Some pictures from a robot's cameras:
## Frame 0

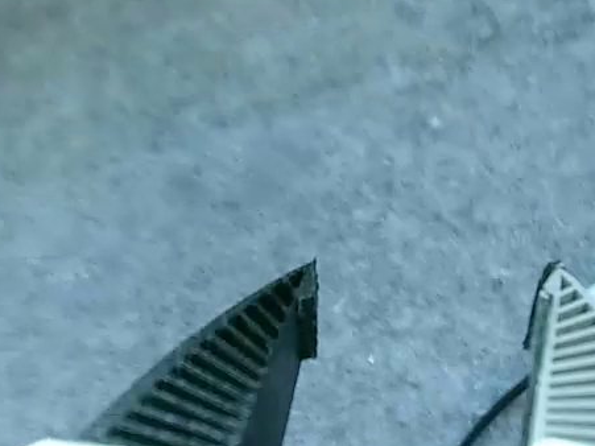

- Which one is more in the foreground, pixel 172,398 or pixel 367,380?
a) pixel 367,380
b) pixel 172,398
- b) pixel 172,398
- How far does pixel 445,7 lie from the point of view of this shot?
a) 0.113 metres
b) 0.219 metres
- b) 0.219 metres
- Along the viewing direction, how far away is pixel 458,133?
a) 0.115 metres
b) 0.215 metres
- b) 0.215 metres
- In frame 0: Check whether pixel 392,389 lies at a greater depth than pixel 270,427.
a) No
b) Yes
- b) Yes
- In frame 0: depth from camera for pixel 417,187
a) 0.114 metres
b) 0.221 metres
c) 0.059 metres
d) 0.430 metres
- b) 0.221 metres
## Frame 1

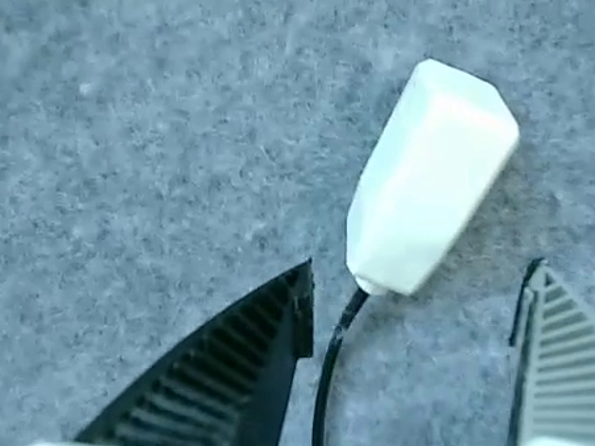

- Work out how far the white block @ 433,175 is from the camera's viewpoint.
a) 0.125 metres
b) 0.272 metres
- a) 0.125 metres
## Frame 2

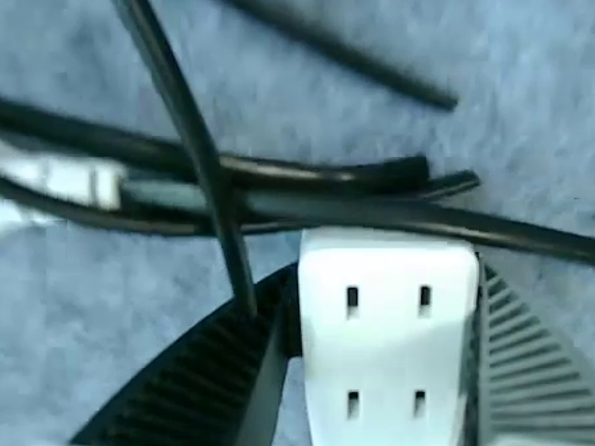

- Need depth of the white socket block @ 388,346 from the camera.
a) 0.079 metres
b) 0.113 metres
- b) 0.113 metres
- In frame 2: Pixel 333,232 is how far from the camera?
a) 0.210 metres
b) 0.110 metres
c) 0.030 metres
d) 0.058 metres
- b) 0.110 metres
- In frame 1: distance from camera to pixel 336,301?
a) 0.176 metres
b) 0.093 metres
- a) 0.176 metres
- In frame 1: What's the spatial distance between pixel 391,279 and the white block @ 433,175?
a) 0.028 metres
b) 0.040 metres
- a) 0.028 metres
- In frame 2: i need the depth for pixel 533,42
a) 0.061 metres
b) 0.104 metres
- b) 0.104 metres
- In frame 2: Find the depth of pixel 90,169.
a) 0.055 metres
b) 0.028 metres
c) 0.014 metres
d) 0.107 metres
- d) 0.107 metres
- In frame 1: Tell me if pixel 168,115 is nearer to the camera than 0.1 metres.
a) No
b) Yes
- a) No
